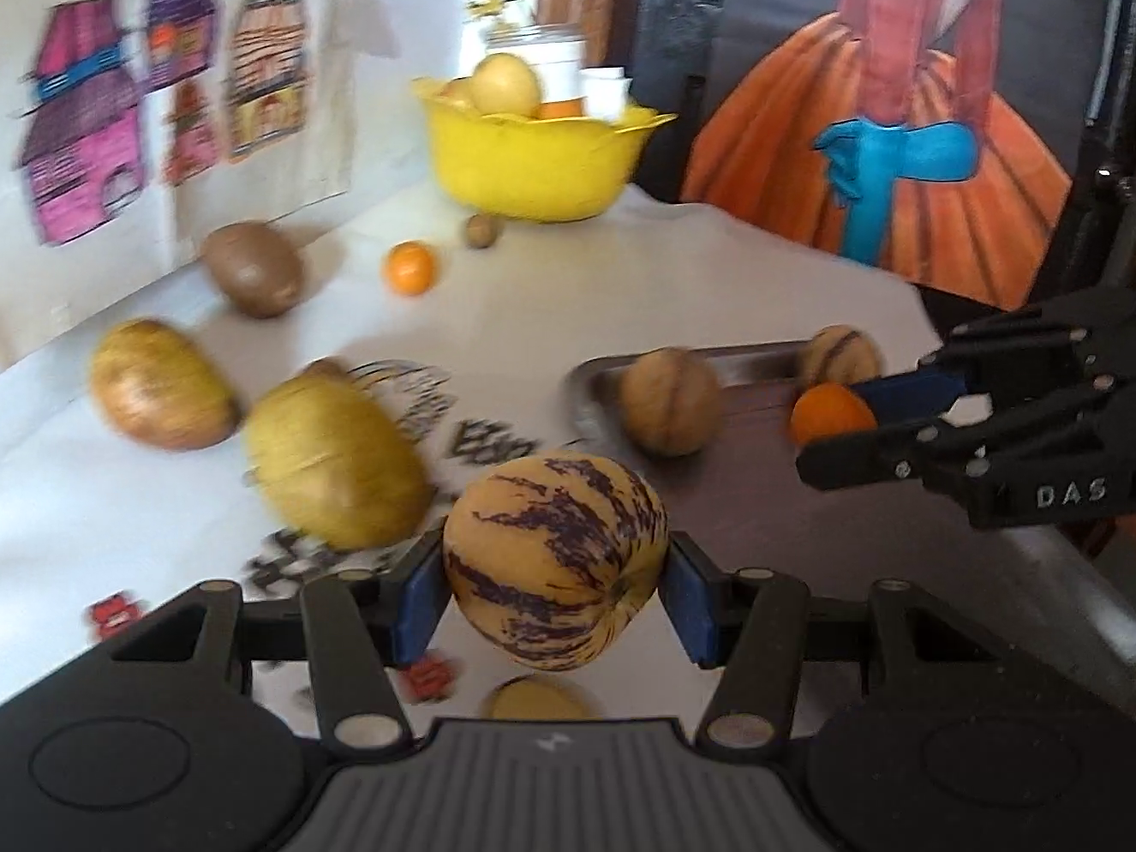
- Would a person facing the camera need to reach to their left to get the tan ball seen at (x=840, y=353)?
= yes
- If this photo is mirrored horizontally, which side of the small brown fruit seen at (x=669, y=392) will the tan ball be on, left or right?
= left
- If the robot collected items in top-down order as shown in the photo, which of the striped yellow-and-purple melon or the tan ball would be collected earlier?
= the tan ball
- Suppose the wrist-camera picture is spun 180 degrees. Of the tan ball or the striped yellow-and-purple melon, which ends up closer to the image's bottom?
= the tan ball
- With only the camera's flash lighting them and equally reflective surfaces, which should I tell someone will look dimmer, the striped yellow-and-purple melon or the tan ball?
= the tan ball
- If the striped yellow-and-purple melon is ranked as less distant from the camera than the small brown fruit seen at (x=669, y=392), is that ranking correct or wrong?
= correct
